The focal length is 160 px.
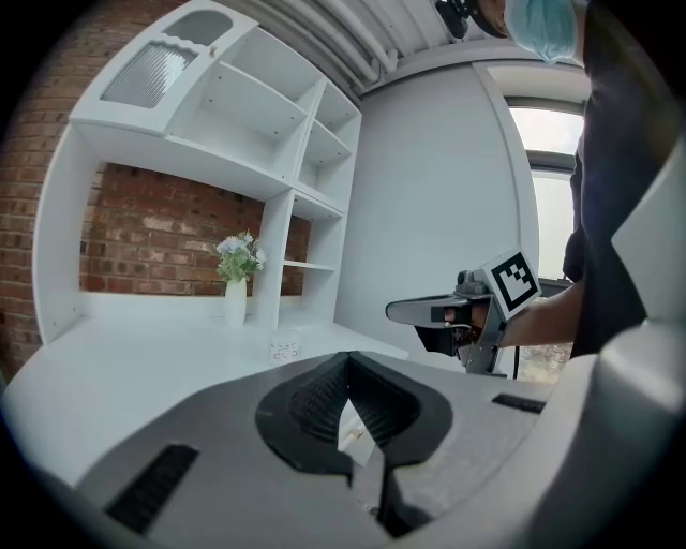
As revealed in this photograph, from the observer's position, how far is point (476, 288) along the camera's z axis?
0.543ft

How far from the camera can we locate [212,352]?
1.080 feet

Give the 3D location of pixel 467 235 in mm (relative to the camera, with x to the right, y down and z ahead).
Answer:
(613, -190, 685)

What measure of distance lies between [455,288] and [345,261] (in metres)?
0.704

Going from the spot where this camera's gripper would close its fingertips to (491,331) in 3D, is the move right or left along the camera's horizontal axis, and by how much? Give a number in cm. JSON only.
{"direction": "right", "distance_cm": 15.1}

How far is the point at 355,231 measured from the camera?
1102 mm

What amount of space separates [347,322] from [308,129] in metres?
1.087

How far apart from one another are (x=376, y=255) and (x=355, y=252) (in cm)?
16.5

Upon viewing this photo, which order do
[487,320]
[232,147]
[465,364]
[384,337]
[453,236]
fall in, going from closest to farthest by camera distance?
[487,320]
[465,364]
[232,147]
[453,236]
[384,337]

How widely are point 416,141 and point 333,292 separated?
43.65 inches

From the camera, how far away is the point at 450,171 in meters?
0.730

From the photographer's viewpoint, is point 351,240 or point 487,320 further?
point 351,240

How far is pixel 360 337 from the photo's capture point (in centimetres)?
62.2

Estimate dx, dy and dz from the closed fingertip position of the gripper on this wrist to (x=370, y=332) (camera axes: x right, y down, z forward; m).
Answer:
(0.153, 0.322, 0.869)

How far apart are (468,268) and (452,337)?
0.661m

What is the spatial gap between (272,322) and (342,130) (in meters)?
1.072

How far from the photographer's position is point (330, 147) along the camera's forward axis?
26.58 inches

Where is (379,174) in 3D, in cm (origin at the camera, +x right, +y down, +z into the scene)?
(24.3, -68.8, 100.8)

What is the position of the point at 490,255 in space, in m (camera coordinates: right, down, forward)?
(0.691, -0.084, 0.617)

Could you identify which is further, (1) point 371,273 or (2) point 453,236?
(1) point 371,273

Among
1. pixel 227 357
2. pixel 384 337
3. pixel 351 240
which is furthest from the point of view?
pixel 351 240

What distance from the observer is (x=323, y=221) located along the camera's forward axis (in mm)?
797

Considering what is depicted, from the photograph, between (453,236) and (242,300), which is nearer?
(242,300)

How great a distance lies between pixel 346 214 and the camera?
2.404ft

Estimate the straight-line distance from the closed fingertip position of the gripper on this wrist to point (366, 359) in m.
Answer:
0.016

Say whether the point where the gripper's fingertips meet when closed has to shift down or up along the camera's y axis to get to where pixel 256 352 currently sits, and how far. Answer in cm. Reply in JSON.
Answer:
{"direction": "down", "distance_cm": 16.5}

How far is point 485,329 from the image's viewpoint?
139 millimetres
